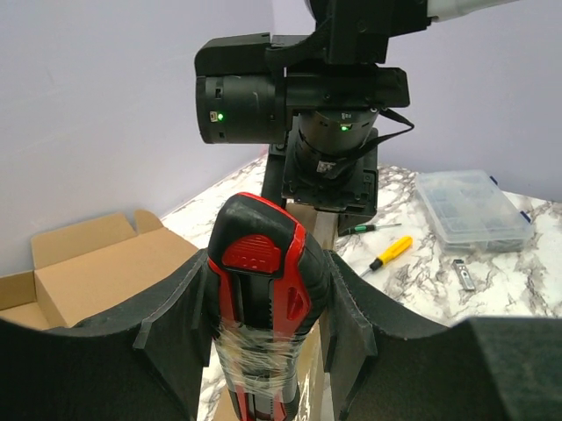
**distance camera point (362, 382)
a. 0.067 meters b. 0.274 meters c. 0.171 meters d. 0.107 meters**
a

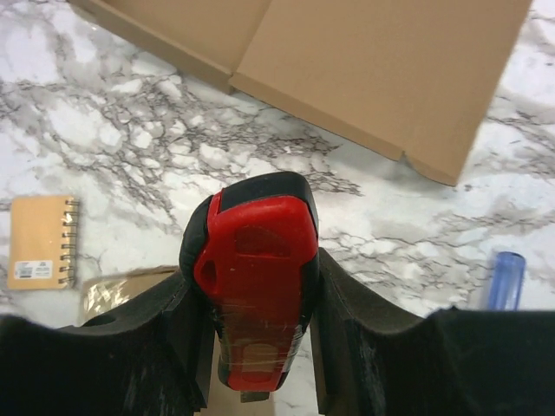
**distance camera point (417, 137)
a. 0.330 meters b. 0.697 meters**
a

